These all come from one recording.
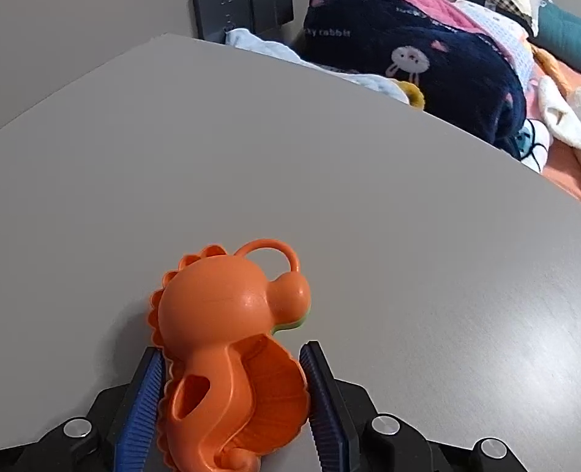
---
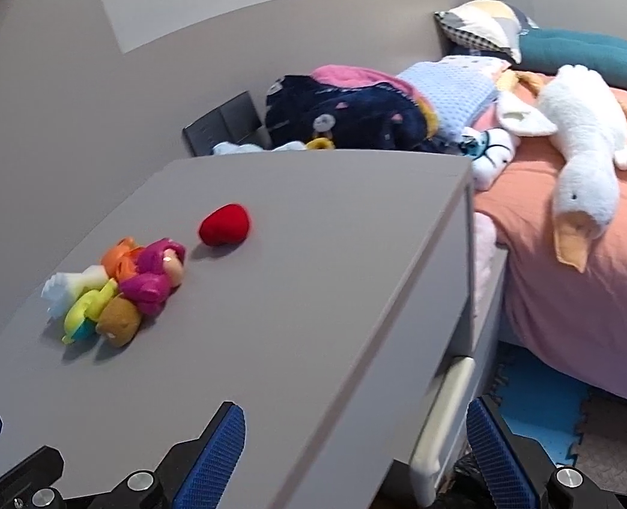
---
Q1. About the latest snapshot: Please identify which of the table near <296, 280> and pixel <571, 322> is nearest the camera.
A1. the table near <296, 280>

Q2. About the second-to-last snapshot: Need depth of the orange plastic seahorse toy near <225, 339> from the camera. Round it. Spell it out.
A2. ten centimetres

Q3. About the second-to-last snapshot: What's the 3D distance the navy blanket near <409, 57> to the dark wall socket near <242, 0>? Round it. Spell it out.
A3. twenty-one centimetres

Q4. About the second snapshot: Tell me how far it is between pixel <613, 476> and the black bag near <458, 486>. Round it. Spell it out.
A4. forty-four centimetres

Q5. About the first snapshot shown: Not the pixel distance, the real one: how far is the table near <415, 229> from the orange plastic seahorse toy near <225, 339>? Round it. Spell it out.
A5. eleven centimetres

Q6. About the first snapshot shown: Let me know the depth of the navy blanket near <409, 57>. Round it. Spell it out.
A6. thirty-eight centimetres

